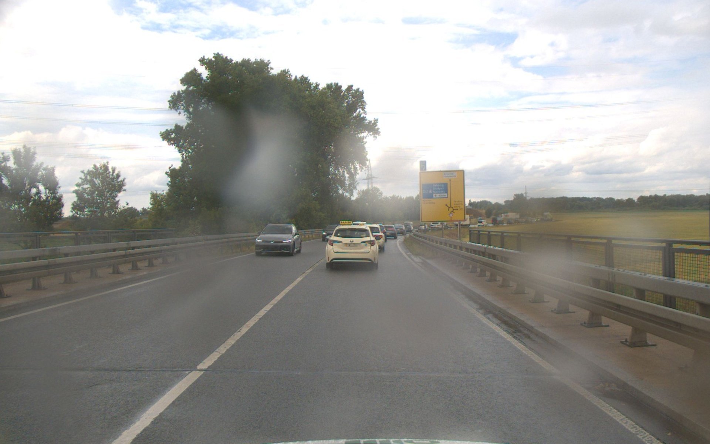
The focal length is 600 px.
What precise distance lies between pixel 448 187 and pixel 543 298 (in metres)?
43.7

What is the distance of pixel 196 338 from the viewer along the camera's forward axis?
7.96 metres

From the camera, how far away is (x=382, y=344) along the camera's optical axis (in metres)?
7.71

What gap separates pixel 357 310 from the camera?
422 inches

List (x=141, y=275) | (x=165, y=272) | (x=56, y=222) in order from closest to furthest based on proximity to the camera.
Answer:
(x=141, y=275) → (x=165, y=272) → (x=56, y=222)

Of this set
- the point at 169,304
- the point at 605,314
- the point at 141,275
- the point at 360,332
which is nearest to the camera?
the point at 605,314

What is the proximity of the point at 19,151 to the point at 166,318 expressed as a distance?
1761 inches

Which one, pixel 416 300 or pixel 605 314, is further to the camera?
pixel 416 300

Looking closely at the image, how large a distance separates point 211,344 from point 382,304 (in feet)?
15.4

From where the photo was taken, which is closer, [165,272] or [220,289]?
[220,289]

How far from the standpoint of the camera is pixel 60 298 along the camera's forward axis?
11.6 meters

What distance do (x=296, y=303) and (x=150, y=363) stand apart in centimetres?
510

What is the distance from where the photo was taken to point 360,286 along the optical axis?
1509cm

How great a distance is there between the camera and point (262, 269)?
65.9ft

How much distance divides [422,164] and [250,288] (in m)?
41.9

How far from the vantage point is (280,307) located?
10852 mm

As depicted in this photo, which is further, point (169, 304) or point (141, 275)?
point (141, 275)

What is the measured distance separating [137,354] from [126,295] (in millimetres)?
6140

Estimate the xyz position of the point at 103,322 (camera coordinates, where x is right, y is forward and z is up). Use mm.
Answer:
(-3971, 9209, -1526)

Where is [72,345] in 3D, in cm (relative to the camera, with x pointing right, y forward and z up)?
(-357, 739, -150)

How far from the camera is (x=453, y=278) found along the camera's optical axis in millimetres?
16712

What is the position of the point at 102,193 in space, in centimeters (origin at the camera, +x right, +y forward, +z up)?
(-2507, 5792, 233)

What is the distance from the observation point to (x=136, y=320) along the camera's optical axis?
937cm
